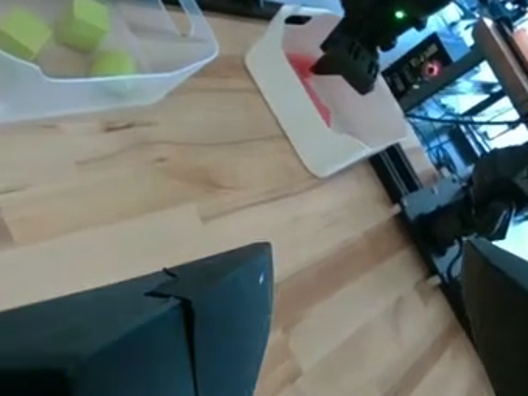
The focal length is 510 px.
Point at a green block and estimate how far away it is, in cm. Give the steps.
Location: (84, 22)
Endpoints: (72, 47), (95, 1)
Size in pixels = √((95 − 72)² + (47 − 1)²) = 51 px
Real size ≈ 4.4 cm
Distance from the camera = focal length × real size ÷ size in pixels = 510 × 4.4 ÷ 51 = 44.0 cm
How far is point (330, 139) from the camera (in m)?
0.559
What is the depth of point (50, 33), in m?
0.379
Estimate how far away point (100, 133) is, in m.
0.409
